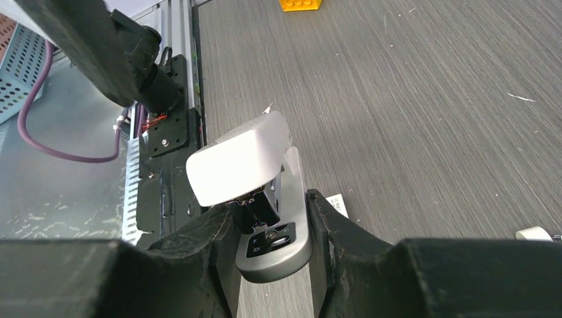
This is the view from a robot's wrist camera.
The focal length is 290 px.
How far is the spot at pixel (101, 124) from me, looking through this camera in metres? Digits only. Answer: 0.523
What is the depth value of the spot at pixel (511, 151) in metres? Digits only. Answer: 0.281
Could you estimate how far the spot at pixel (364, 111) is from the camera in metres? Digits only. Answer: 0.354
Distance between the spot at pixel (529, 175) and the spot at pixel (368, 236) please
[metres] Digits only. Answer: 0.278
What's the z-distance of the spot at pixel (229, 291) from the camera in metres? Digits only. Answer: 0.098
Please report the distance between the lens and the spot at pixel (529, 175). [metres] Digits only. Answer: 0.268
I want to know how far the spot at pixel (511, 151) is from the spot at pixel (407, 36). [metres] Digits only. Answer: 0.195
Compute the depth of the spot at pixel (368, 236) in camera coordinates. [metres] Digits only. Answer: 0.083
